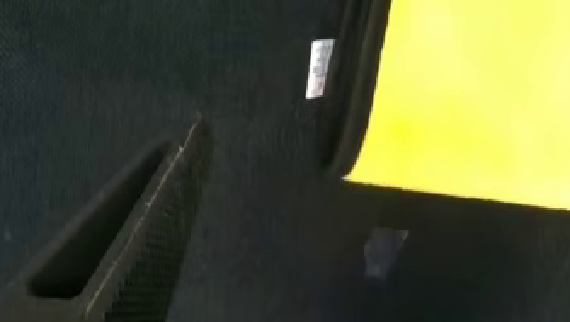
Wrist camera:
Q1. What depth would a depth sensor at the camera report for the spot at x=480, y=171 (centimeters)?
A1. 25.1 cm.

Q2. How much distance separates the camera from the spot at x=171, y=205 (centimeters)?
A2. 11.4 cm.

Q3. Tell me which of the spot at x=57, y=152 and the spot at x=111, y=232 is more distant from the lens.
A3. The spot at x=57, y=152.

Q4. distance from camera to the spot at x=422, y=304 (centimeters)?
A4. 26.7 cm.

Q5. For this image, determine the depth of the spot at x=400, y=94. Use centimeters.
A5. 24.0 cm.

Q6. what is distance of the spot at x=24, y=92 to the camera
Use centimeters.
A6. 23.5 cm.

